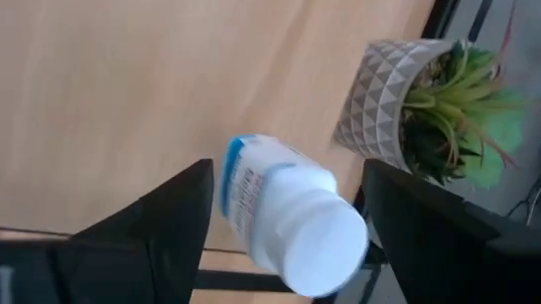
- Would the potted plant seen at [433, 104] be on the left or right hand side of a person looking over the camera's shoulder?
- right
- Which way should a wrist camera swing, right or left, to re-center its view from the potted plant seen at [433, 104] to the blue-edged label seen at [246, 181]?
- left
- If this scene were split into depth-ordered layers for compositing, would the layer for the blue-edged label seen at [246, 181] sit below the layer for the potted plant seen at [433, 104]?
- no
